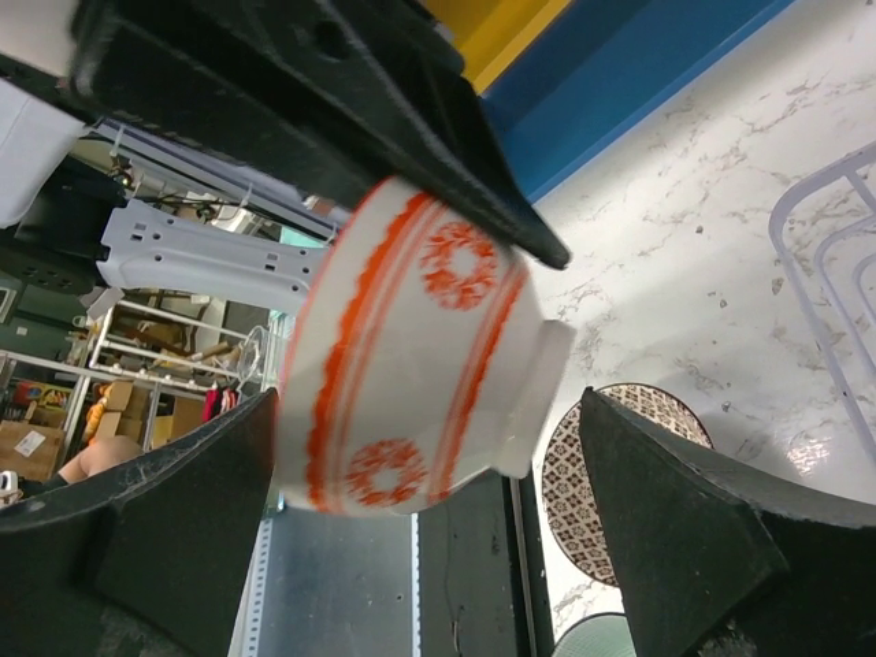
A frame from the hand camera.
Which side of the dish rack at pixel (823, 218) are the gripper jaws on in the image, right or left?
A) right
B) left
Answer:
B
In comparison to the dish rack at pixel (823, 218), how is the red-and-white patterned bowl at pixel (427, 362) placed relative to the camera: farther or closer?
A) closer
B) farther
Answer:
A
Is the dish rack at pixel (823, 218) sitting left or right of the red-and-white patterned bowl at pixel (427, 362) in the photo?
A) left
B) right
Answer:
B
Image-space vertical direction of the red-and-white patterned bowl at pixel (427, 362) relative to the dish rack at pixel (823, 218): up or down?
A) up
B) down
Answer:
B
